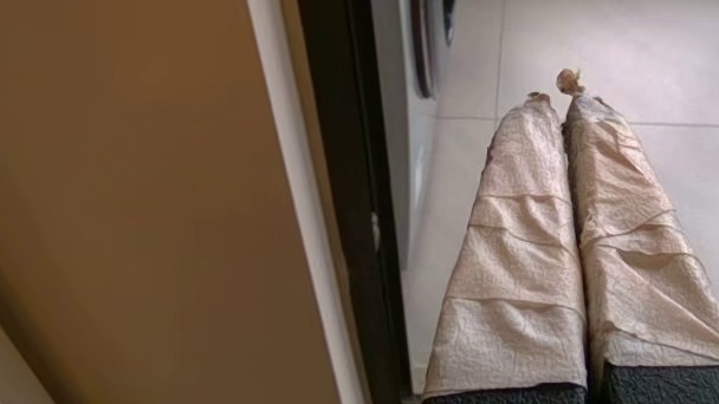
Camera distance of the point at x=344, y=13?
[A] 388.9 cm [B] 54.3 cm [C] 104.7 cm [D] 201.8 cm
B
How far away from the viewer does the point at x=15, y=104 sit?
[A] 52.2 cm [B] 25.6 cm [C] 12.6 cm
A
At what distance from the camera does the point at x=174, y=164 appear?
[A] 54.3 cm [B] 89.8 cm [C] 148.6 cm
A
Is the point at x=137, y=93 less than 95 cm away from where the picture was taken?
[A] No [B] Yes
B
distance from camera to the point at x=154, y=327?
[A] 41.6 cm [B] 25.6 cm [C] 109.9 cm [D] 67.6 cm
D
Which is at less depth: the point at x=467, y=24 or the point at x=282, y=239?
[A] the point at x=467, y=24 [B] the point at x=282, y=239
B
